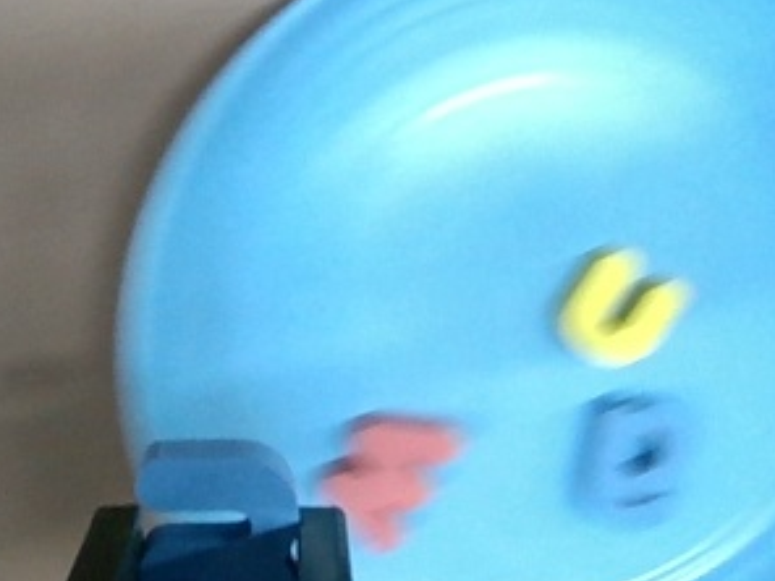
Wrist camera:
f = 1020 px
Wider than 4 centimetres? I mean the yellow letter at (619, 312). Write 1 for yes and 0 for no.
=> 0
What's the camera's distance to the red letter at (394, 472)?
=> 24.3 centimetres
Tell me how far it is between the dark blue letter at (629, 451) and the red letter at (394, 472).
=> 5.9 centimetres
